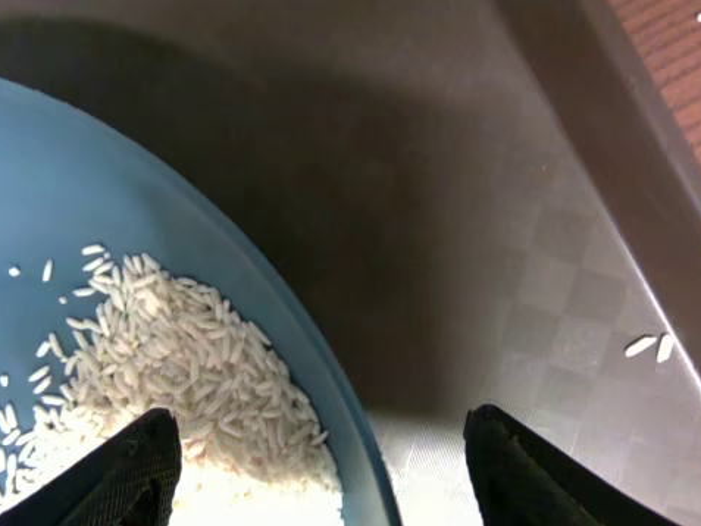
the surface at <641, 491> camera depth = 12 centimetres
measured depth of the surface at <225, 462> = 12 centimetres
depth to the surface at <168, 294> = 12 centimetres
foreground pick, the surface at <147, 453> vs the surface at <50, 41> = the surface at <147, 453>
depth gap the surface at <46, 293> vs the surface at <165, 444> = 3 centimetres
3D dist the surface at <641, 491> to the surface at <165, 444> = 11 centimetres
